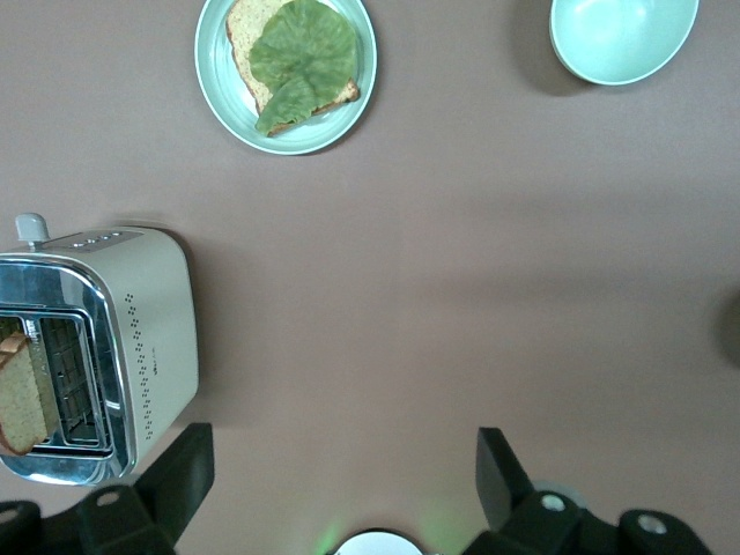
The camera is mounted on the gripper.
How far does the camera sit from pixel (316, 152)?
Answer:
52.9 cm
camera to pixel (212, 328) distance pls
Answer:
60.2 cm
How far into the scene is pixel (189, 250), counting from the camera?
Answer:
57.3 cm
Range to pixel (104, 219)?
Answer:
56.7 cm
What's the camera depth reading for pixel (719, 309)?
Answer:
55.3 cm
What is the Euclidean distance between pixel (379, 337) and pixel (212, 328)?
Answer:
22.6 cm
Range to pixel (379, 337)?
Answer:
59.1 cm
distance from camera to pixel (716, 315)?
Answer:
55.5 cm
